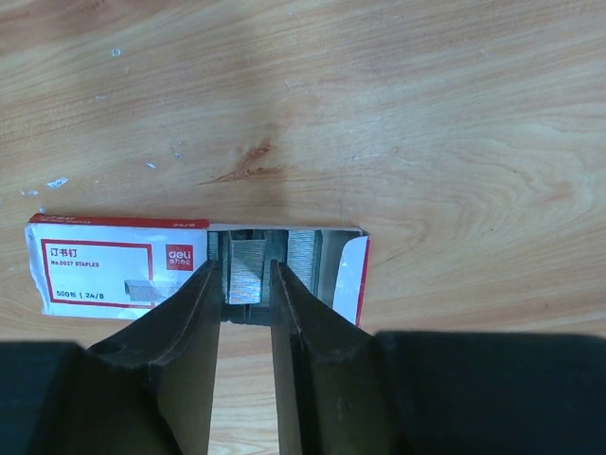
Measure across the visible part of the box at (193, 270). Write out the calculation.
True size ≈ 12.4 cm
Edge pixels: (31, 264), (365, 277)
Size in the image = √((365 − 31)² + (277 − 264)²) = 334 px
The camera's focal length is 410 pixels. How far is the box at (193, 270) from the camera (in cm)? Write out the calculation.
Distance from the camera = focal length × true size ÷ size in the image = 410 × 12.4 ÷ 334 = 15.2 cm
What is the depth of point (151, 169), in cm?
15.1
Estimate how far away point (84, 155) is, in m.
0.152
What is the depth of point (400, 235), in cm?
15.2
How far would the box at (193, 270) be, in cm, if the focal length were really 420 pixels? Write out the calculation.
Distance from the camera = focal length × true size ÷ size in the image = 420 × 12.4 ÷ 334 = 15.6 cm
